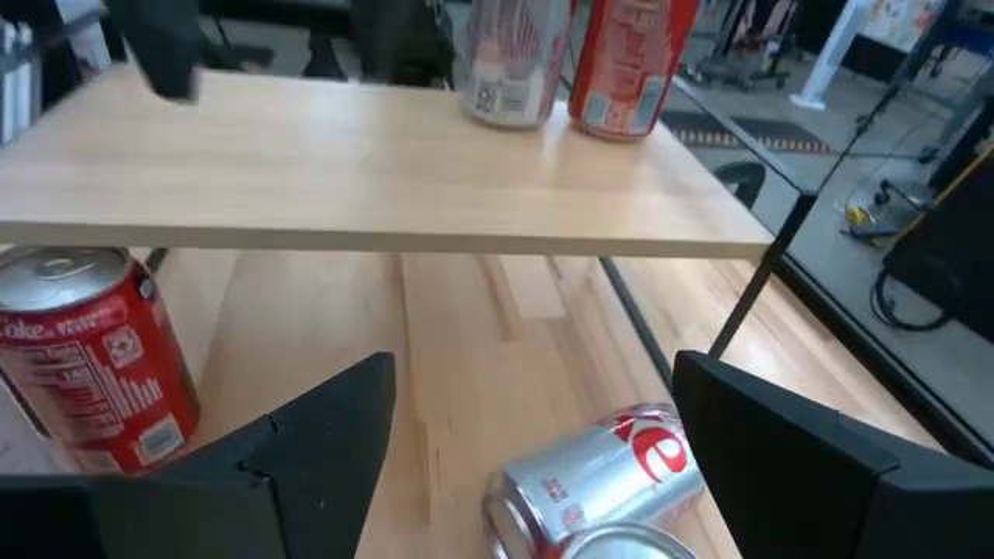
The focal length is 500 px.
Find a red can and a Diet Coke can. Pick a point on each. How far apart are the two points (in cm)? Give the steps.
Red can: pixel (637, 28), depth ≈ 30.5 cm
Diet Coke can: pixel (516, 28), depth ≈ 30.8 cm
Gap across the image ≈ 7.4 cm
Depth gap = 30.8 - 30.5 = 0.3 cm
Straight-line distance = √(gap across the image² + depth gap²) = √(7.4² + 0.3²) = 7.4 cm
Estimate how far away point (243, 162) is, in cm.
26.6
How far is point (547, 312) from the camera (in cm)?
43.0
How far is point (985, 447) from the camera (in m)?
0.36
